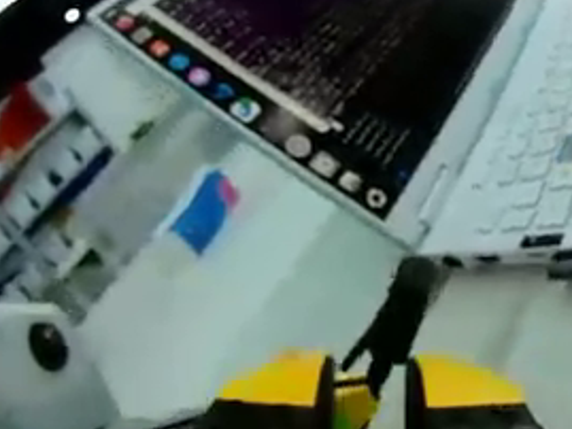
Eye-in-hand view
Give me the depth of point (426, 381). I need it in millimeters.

95 mm

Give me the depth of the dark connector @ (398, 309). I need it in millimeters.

138 mm

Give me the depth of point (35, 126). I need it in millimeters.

4224 mm

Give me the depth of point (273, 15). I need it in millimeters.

271 mm

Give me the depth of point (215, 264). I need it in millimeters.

524 mm

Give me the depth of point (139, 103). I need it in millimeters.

4869 mm

